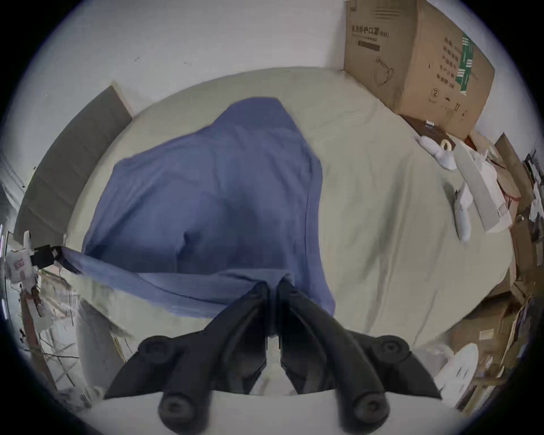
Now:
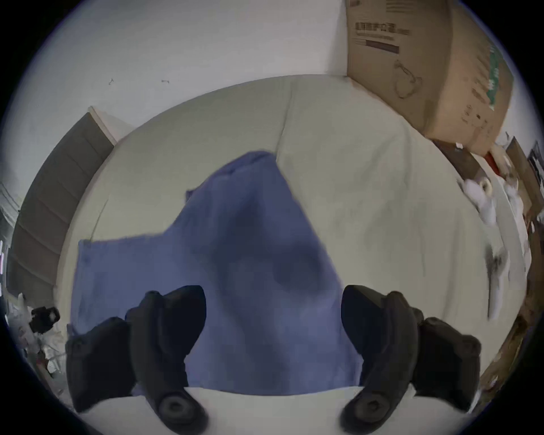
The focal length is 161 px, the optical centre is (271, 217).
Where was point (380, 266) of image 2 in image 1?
[336, 159]
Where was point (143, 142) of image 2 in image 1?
[169, 109]
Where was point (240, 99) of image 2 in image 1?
[252, 81]
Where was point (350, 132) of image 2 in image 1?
[329, 103]
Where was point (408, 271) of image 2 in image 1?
[358, 166]
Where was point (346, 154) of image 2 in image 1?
[322, 112]
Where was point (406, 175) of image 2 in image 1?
[364, 125]
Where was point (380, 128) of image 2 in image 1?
[353, 102]
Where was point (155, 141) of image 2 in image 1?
[183, 107]
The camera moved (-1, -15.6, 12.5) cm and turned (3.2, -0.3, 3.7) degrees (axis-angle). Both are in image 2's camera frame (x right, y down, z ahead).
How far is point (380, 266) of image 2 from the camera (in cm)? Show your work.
Match in image 1: (336, 159)
Lens distortion: too large to triangulate
Depth by eye ~ 15.3 cm
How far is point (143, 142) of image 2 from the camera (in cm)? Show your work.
Match in image 1: (169, 109)
Lens distortion: too large to triangulate
Depth by eye ~ 44.8 cm
